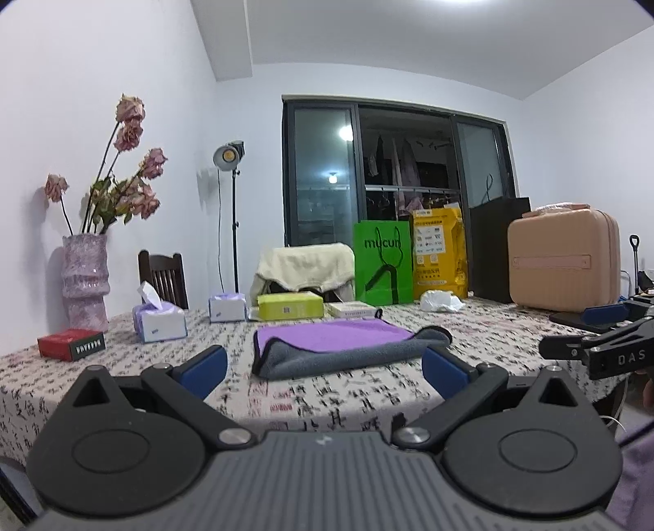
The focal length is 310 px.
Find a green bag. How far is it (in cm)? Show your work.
Position in the image: (382, 260)
Endpoints: (355, 263), (412, 262)
Size in the image = sqrt((412 - 355)^2 + (263 - 262)^2) = 57 px
Real size ≈ 18.4 cm
Depth = focal length * real size / size in the image = 310 * 18.4 / 57 = 100.1 cm
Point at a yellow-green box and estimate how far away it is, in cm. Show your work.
Position in the image: (289, 307)
Endpoints: (258, 307), (323, 305)
Size in the image = sqrt((323 - 258)^2 + (307 - 305)^2) = 65 px
Real size ≈ 16.9 cm
Depth = focal length * real size / size in the image = 310 * 16.9 / 65 = 80.6 cm
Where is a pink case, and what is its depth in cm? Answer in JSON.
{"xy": [563, 266], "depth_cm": 53.1}
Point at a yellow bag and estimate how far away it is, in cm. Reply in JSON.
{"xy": [439, 253], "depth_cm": 95.1}
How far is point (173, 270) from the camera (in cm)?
137.6
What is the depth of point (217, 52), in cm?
182.7
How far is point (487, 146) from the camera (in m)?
2.691
